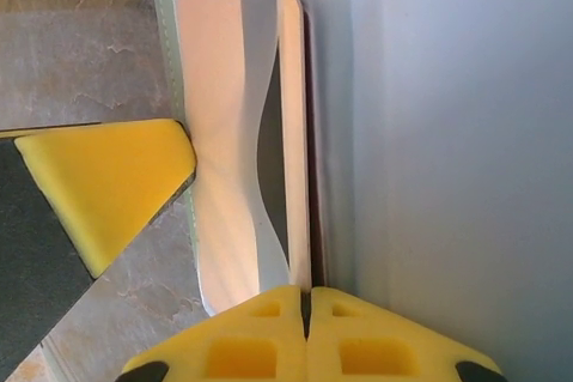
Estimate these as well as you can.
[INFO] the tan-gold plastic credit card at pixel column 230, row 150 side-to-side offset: Left 20mm.
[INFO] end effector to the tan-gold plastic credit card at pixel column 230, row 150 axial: 34mm.
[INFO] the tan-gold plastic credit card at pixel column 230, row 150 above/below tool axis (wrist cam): Up 18mm.
